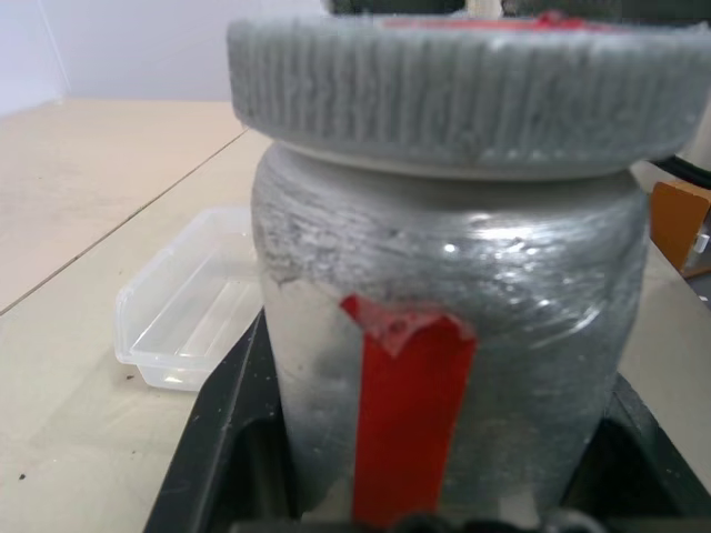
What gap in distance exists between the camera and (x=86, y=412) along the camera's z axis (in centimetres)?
20.2

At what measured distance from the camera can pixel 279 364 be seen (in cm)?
6.0

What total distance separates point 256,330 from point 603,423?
5.5 centimetres

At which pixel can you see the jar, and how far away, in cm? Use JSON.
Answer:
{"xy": [444, 333], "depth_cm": 5.4}

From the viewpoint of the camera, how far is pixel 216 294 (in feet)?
0.884

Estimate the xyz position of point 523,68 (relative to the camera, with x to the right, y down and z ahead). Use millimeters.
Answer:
(17, -20, 43)

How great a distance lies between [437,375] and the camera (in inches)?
2.22

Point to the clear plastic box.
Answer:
(183, 307)

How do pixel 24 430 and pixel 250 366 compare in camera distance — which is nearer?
pixel 250 366

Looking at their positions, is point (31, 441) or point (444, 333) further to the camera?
point (31, 441)

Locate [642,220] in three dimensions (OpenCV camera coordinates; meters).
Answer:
(0.042, -0.007, 0.063)

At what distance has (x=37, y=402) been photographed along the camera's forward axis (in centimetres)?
20.9

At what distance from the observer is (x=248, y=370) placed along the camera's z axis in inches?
2.59

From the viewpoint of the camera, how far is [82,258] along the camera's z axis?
1.044ft

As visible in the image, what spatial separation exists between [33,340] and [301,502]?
251 millimetres

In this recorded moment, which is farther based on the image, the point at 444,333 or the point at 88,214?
the point at 88,214

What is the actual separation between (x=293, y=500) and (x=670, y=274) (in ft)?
1.023

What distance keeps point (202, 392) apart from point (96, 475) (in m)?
0.154

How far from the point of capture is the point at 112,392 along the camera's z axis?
0.692 ft
